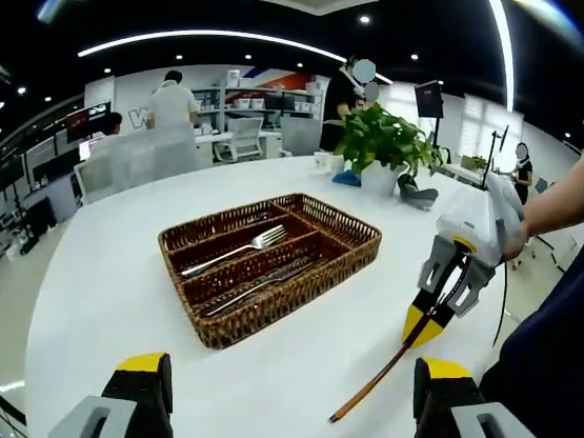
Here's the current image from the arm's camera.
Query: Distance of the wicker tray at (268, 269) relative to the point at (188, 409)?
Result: 236 mm
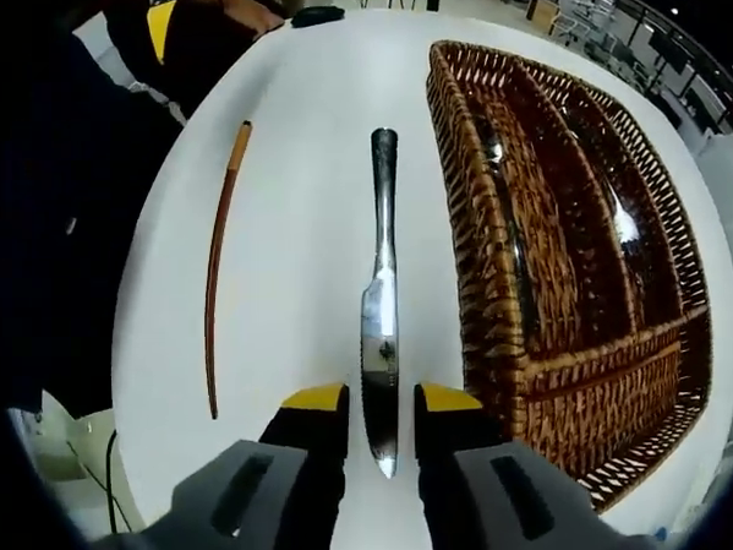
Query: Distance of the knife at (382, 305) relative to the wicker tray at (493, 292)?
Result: 57 mm
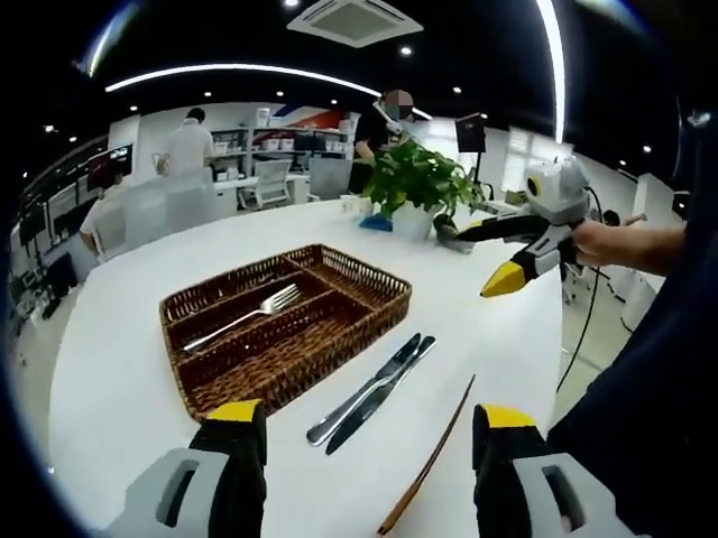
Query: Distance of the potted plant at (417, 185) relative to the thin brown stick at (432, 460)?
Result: 632 mm
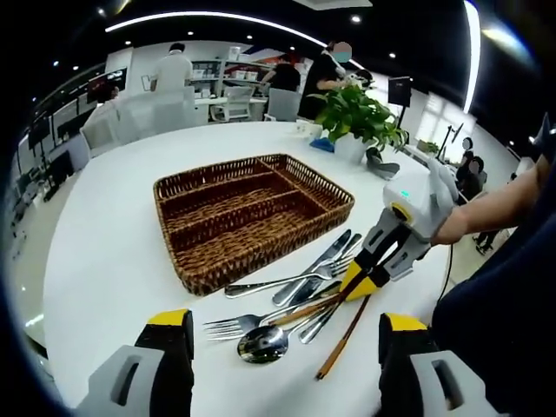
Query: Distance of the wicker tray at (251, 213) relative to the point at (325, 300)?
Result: 182 mm
